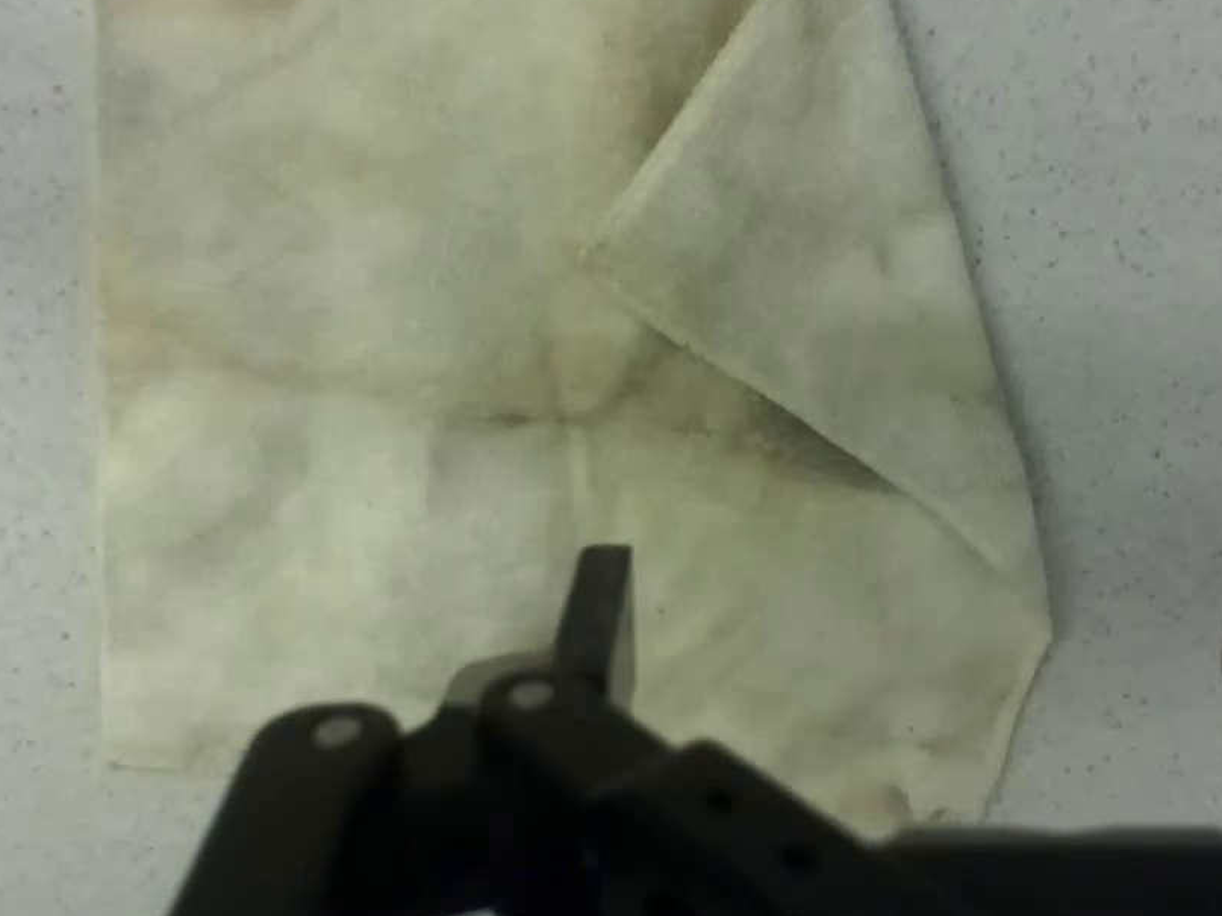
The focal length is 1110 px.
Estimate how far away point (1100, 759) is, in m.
0.378
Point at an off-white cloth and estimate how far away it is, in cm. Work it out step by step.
Location: (542, 303)
Edges: (103, 361), (991, 361)
Apparent size = 991 − 103 = 888 px
Physical size ≈ 24.0 cm
Distance = focal length × physical size ÷ apparent size = 1110 × 24.0 ÷ 888 = 30.0 cm
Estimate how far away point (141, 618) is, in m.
0.327
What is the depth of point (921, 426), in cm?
31.4
